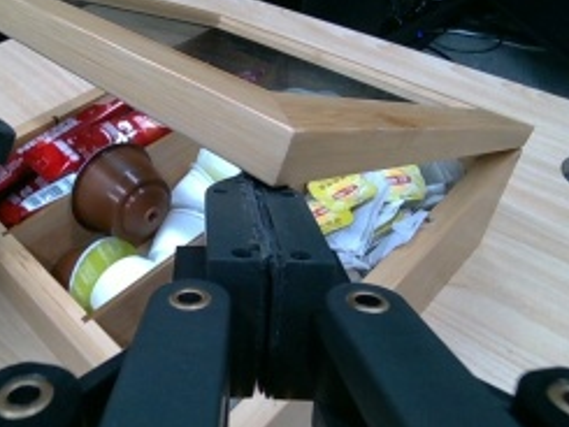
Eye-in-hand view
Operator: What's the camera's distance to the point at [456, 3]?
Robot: Somewhere near 1.852 metres.
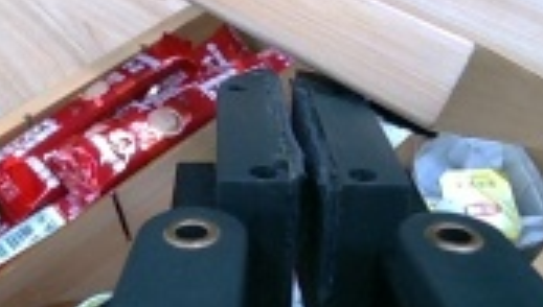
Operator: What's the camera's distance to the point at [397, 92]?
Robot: Somewhere near 0.089 metres.
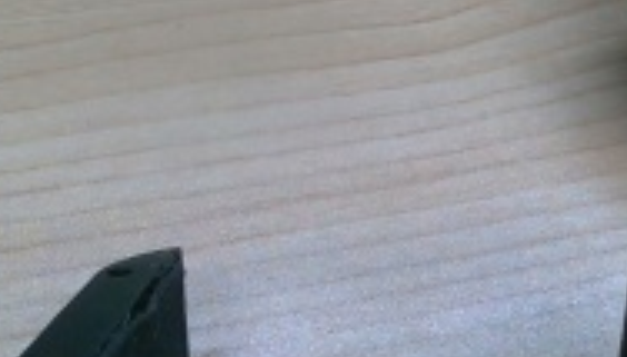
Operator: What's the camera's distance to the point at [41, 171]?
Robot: Somewhere near 0.131 metres.
